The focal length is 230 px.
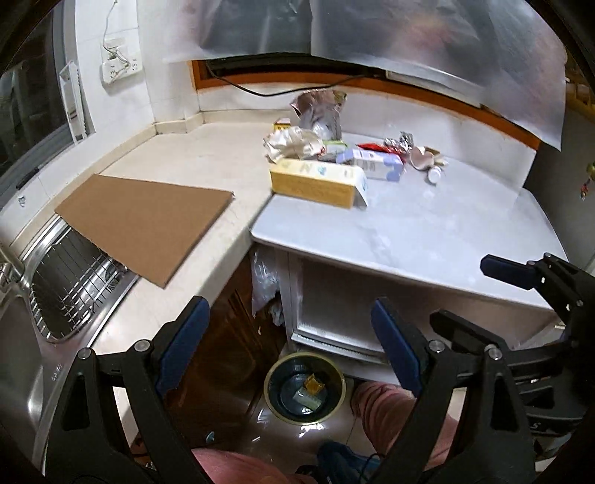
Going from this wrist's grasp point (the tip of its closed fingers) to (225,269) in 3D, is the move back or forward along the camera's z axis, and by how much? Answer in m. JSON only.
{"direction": "forward", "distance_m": 0.136}

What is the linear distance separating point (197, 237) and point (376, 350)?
0.440 metres

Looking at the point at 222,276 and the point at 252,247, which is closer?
the point at 222,276

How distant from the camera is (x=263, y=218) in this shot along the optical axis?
0.306 meters

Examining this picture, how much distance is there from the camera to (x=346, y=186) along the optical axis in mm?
291

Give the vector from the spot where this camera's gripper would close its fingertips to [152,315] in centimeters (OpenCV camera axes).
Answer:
(-14.7, 4.9, 7.0)

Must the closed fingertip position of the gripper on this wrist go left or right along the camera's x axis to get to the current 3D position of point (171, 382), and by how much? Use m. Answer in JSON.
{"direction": "left", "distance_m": 0.045}

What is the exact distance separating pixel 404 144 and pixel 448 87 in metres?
0.177

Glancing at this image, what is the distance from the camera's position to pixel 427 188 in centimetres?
35.3

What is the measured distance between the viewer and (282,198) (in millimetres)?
336

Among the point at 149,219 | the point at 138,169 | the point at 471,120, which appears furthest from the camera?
the point at 138,169

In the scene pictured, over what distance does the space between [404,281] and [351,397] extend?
81.1cm

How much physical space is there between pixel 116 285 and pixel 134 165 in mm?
419

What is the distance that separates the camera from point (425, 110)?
408 mm

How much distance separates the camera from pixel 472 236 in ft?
0.882

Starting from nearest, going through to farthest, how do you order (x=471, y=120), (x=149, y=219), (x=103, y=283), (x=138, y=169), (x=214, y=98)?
(x=103, y=283)
(x=149, y=219)
(x=471, y=120)
(x=138, y=169)
(x=214, y=98)

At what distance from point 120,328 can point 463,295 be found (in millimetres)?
396

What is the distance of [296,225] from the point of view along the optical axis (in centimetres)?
29.5

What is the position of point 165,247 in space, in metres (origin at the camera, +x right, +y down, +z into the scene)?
(-0.160, 0.014, 0.260)

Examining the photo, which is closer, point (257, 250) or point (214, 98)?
point (257, 250)

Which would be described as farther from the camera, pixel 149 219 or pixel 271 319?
pixel 271 319

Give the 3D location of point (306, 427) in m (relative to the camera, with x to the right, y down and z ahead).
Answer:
(0.057, 0.759, 0.679)

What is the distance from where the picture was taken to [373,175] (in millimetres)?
367

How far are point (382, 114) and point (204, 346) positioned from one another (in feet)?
1.965

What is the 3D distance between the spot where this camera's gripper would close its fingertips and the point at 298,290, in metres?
0.260

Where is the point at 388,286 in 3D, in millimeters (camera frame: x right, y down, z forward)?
(128, 67, 282)

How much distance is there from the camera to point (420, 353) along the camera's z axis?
6.7 cm
